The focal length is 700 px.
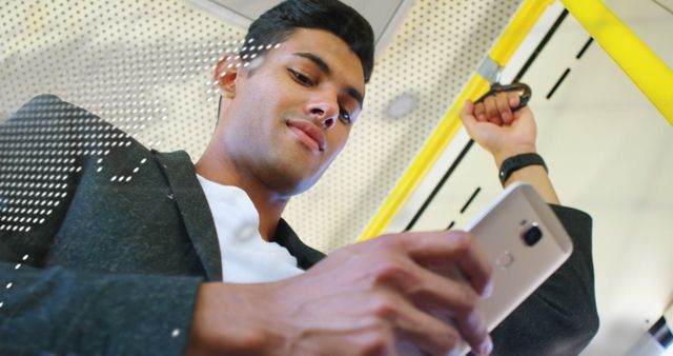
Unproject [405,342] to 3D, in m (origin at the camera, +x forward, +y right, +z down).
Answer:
(0.44, 0.04, 0.10)

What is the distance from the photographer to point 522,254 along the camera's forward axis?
0.55 m

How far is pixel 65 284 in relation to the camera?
43cm

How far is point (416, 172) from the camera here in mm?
1209

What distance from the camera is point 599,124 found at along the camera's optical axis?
114cm

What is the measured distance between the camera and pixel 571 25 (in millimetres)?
1160

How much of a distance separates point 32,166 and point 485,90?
81cm

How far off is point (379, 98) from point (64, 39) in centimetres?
57

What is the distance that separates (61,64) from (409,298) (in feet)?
1.28

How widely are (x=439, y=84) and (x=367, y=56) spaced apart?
8.3 inches

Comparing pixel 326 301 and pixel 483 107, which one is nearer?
pixel 326 301

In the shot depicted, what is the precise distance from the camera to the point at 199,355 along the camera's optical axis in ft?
1.33

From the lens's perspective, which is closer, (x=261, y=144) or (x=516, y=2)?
(x=261, y=144)

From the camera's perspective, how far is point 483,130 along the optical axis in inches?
43.6

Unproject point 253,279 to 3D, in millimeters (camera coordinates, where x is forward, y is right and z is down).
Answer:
(680, -81, 99)

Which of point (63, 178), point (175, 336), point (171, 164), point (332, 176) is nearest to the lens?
point (175, 336)

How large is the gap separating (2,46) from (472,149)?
821 mm

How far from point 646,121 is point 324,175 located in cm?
52

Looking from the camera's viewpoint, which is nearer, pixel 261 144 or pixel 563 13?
pixel 261 144

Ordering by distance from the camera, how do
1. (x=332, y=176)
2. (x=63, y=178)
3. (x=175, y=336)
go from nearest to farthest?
(x=175, y=336), (x=63, y=178), (x=332, y=176)

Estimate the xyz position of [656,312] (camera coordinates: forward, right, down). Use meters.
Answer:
(1.10, 0.50, 0.21)

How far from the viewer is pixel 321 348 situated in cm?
41

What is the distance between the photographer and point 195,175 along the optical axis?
72 centimetres
